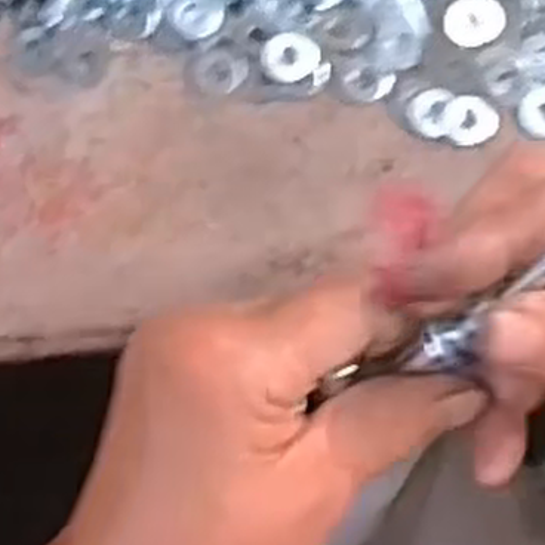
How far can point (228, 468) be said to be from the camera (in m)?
0.304

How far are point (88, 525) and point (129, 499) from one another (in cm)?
1.6

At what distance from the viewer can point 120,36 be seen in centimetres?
44.0

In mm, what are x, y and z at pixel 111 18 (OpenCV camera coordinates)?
(-61, -96, 441)

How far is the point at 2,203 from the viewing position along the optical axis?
412mm

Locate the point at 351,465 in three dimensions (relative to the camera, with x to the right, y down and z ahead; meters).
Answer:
(0.021, 0.051, 0.317)

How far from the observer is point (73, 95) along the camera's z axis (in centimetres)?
43.2

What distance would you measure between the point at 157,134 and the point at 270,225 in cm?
5.4

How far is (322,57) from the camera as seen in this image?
44.2 centimetres

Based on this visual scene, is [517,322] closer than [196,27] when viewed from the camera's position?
Yes

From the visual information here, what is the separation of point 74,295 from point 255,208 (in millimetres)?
71

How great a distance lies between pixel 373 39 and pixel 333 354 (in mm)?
173

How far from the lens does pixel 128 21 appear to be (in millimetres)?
441

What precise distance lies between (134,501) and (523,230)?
123 millimetres

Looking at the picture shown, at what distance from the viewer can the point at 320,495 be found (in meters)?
0.313

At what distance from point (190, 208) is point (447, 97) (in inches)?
4.10

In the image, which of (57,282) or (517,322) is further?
(57,282)

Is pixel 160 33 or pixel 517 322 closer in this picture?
pixel 517 322

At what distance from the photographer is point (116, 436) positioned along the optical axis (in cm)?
32.8

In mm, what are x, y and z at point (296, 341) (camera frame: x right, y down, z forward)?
(6, 17, 304)

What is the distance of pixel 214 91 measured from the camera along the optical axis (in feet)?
1.427
